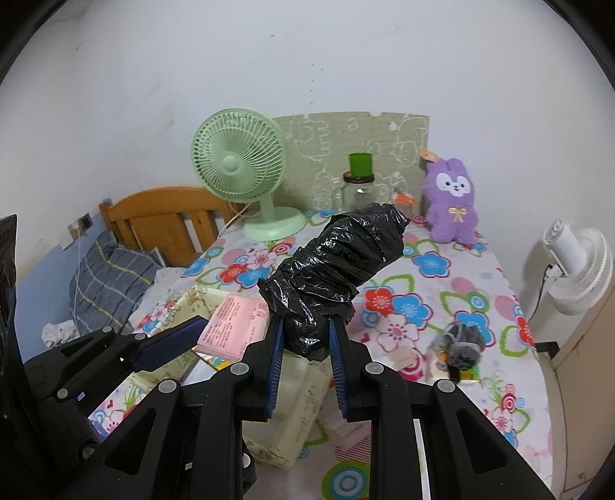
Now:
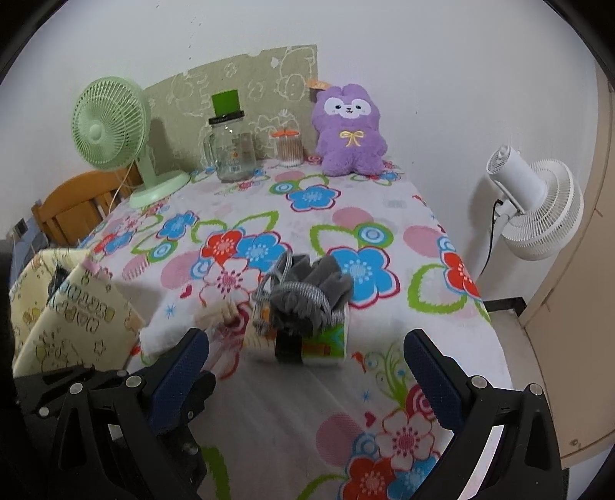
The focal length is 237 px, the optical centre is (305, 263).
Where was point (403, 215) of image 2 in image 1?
[492, 285]
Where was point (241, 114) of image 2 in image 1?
[372, 178]
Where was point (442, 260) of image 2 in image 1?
[516, 322]
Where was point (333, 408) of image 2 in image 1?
hidden
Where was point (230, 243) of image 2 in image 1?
[386, 300]
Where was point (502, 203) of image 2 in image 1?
[551, 267]
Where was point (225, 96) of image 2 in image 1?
[360, 158]
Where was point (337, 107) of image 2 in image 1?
[447, 183]
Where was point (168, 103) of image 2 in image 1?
[285, 141]
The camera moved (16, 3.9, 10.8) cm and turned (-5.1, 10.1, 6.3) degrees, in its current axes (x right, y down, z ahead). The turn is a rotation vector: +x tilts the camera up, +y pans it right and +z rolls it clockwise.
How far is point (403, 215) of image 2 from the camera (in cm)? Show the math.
Same point in image 1: (492, 285)
Lens distortion: too large to triangulate
Estimated depth: about 29.9 cm
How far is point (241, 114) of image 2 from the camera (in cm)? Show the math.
Same point in image 1: (372, 178)
Lens distortion: too large to triangulate
Estimated depth: about 36.8 cm
